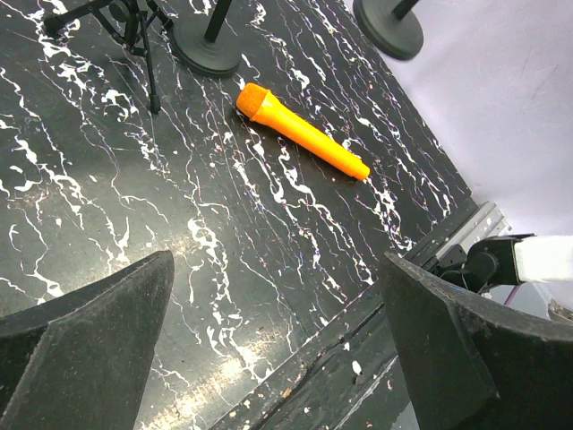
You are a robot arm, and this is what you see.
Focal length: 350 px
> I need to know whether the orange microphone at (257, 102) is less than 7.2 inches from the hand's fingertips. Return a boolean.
false
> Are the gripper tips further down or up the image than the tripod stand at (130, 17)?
The gripper tips are further down in the image.
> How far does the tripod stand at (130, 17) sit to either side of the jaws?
It's 6.8 inches to the left.
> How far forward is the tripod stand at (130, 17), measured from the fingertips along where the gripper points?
13.8 inches forward.
